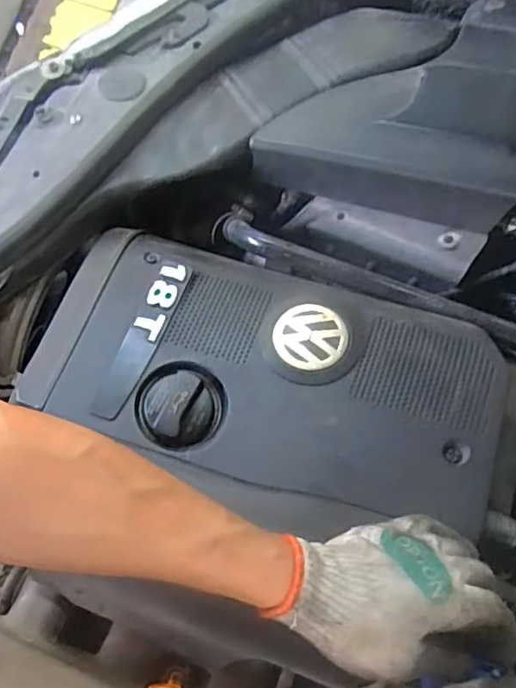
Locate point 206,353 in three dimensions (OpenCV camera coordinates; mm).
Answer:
(-49, 10, 543)

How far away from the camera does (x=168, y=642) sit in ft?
1.48

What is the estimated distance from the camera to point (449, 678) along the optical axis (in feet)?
1.30

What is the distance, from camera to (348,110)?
62.8cm

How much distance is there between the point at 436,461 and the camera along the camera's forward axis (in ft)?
1.65

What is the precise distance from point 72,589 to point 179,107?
19.77 inches

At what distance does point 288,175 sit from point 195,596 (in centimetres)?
42.5

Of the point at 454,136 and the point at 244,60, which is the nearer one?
the point at 454,136

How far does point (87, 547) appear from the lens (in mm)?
325

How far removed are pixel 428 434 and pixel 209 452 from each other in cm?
18.2

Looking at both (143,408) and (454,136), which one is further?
(454,136)

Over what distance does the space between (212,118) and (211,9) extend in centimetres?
17.7

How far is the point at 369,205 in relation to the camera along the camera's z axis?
25.25 inches

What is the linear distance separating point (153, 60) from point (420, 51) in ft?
0.94

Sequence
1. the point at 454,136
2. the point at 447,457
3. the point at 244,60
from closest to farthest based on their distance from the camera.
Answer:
the point at 447,457 → the point at 454,136 → the point at 244,60

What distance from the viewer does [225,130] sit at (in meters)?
0.65

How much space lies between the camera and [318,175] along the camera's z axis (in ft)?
2.07

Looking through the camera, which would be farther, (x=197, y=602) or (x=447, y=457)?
(x=447, y=457)

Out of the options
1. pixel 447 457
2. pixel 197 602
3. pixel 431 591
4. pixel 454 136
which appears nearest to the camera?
pixel 431 591

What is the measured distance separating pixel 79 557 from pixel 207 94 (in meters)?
0.52

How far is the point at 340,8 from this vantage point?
2.447 feet

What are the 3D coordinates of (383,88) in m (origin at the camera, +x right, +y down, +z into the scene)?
(0.118, -0.247, 0.638)

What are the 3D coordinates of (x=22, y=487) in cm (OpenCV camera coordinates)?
(-12.9, 7.8, 30.5)
